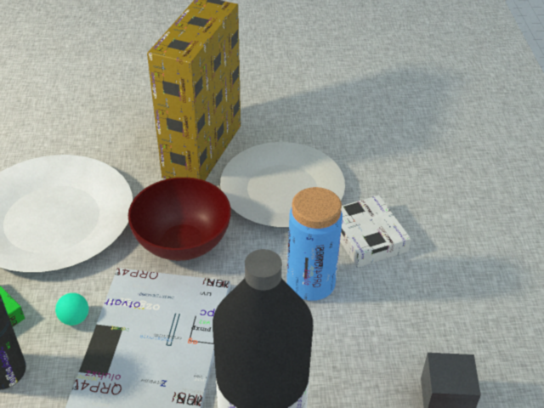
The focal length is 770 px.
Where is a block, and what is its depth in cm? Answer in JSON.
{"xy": [450, 381], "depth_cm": 84.1}
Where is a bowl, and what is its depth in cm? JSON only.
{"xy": [179, 218], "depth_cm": 107.8}
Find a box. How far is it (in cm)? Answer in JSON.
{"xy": [196, 88], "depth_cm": 101.8}
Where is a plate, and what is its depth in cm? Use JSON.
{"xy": [276, 179], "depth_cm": 114.0}
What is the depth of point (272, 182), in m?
1.136
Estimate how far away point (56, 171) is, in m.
1.135
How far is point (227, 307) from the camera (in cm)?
65.1
